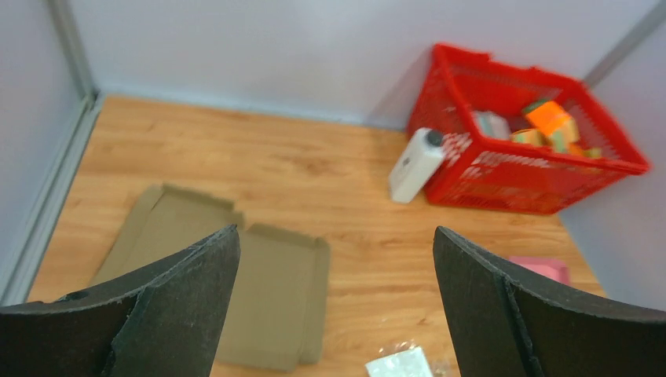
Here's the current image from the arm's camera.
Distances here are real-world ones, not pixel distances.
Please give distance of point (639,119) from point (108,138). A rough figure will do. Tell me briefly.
From point (639,119) to point (108,138) it is 117 centimetres.
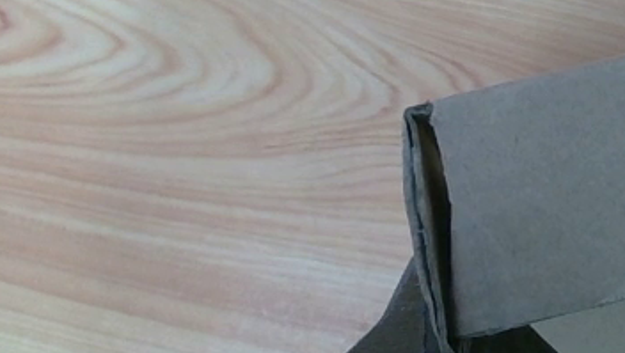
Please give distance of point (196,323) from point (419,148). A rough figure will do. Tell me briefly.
From point (196,323) to point (419,148) it is 15 centimetres.
